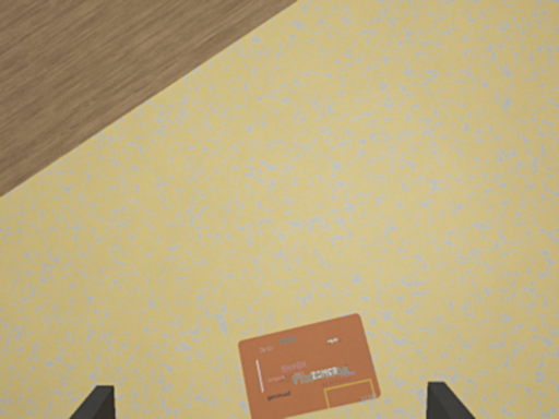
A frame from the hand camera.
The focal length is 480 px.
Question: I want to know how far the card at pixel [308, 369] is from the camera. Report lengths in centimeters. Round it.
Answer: 31 cm

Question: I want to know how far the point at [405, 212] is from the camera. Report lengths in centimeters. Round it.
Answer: 33 cm

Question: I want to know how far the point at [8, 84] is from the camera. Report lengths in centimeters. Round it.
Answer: 149 cm

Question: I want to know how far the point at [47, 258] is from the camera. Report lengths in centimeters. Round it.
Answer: 37 cm

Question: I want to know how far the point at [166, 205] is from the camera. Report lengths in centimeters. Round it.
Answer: 37 cm

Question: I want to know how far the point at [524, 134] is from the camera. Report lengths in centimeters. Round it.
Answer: 33 cm

